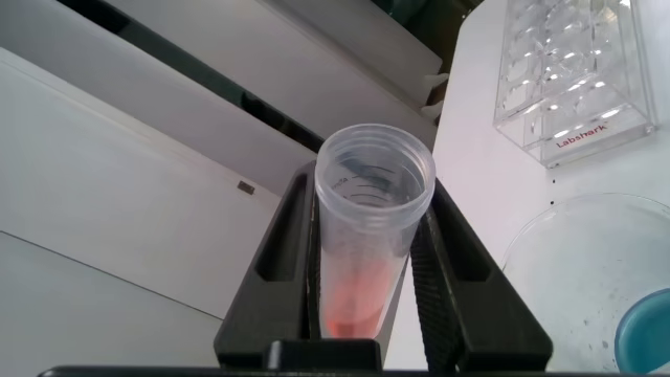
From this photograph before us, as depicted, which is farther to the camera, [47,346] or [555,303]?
[47,346]

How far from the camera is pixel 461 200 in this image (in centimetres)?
38.8

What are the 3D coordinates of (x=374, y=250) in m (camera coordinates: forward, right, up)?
(0.098, 0.013, -0.018)

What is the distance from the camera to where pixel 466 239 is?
0.089m

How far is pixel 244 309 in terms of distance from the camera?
70 mm

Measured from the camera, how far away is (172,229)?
901 millimetres

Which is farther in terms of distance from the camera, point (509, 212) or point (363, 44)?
point (363, 44)

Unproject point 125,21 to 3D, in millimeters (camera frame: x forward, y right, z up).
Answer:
(1379, -839, 683)

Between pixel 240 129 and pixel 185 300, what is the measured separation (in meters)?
0.542

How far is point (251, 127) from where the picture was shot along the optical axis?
1095 millimetres

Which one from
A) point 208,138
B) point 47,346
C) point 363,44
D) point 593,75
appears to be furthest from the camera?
point 363,44

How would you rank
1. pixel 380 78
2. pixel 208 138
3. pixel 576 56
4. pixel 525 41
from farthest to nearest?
pixel 380 78 → pixel 208 138 → pixel 525 41 → pixel 576 56

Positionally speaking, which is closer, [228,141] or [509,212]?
[509,212]

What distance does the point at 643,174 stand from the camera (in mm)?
233

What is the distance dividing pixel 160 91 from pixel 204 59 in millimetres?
462

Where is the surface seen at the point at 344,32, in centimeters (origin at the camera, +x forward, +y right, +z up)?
(201.6, 9.5, 92.2)

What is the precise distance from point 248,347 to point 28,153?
1.040 meters

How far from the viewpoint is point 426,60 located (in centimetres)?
223.4

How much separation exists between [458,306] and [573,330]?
0.213 meters

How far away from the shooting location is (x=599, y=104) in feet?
0.783

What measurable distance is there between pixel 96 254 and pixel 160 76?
21.35 inches

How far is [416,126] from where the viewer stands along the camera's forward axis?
177.1 cm

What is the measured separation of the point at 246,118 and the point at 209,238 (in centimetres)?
40.0
